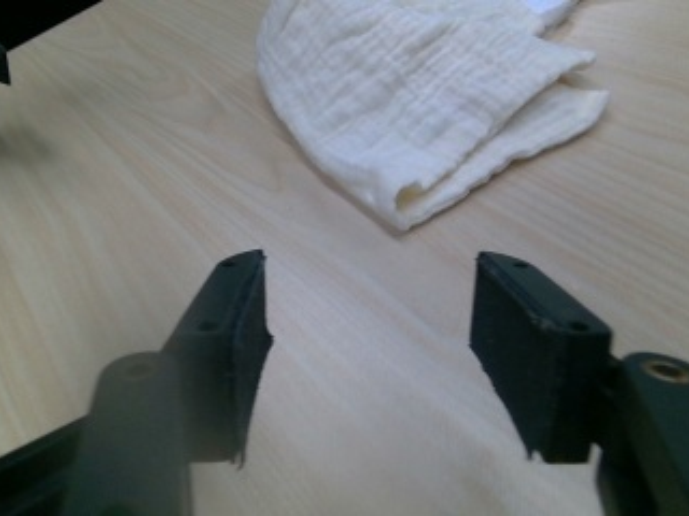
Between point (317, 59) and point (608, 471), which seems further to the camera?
point (317, 59)

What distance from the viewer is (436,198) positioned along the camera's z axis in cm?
20.6

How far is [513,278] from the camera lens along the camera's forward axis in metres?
0.09

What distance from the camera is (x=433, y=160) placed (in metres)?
0.21

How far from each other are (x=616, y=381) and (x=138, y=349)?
0.18 meters

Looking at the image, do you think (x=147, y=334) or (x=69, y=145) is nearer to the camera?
(x=147, y=334)

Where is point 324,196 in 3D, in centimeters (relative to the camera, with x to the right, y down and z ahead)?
(-1.0, -3.0, 22.7)

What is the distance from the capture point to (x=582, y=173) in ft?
0.67

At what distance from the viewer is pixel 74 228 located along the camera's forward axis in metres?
0.25

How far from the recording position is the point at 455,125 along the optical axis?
0.720 feet

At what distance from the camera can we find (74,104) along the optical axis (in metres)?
0.34

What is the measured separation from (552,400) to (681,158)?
178 millimetres

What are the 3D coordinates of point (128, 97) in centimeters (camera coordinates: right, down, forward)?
(-15.2, -11.3, 32.2)

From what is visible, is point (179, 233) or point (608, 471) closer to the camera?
point (608, 471)

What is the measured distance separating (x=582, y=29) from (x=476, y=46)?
0.268ft

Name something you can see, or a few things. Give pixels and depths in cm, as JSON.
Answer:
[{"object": "crumpled white woven cloth", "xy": [423, 102], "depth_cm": 22.7}]

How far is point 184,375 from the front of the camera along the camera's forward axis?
2.71 inches
